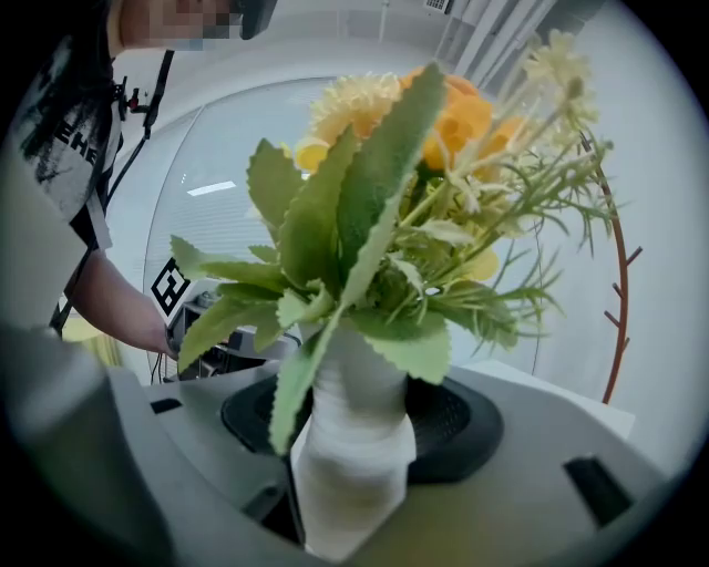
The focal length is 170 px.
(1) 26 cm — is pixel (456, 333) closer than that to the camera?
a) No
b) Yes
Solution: a) No
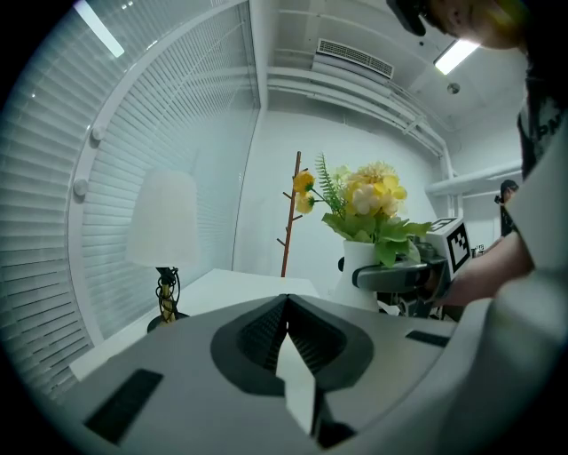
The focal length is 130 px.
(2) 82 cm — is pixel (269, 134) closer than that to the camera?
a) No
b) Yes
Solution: a) No
